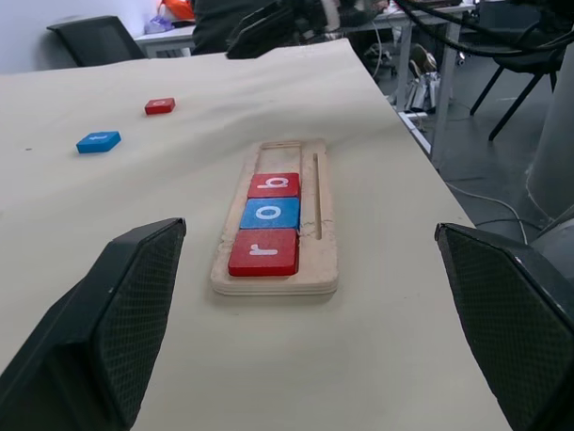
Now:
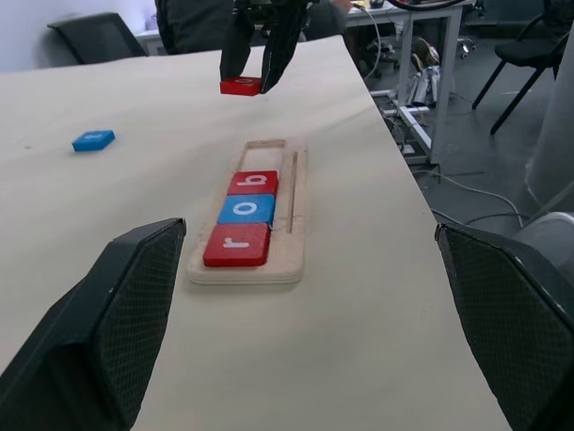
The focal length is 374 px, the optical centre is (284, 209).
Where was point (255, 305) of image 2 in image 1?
[286, 317]
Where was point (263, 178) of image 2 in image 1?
[285, 180]
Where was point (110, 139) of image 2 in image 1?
[116, 141]
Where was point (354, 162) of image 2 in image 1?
[374, 165]
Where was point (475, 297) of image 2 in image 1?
on the gripper
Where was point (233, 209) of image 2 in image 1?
[256, 213]
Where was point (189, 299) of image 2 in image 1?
[213, 310]
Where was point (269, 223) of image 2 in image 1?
[296, 228]
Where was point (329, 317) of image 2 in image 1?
[369, 331]
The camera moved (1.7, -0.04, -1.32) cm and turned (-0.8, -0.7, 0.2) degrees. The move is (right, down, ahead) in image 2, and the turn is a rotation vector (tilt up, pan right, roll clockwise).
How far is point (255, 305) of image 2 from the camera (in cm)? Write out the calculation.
Match in image 1: (286, 317)
Lens distortion: small
Without the rotation = (286, 317) rotated by (0.8, 0.7, -0.2) degrees = (291, 311)
Parallax in x = 291 - 255 = 36 px
Pixels from centre = 291 - 284 = 7 px
Depth = (focal length * move right - pixels from centre * move ahead) / parallax = (374 * 1.7 - 7 * (-1.32)) / 36 = (635.8 - (-9.24)) / 36 = 645.04 / 36 = 17.9 cm
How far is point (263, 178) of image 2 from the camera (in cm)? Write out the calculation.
Match in image 1: (285, 180)
Lens distortion: small
Without the rotation = (285, 180) rotated by (0.8, 0.7, -0.2) degrees = (289, 175)
Parallax in x = 289 - 263 = 26 px
Pixels from centre = 289 - 284 = 5 px
Depth = (focal length * move right - pixels from centre * move ahead) / parallax = (374 * 1.7 - 5 * (-1.32)) / 26 = (635.8 - (-6.6)) / 26 = 642.4 / 26 = 24.7 cm
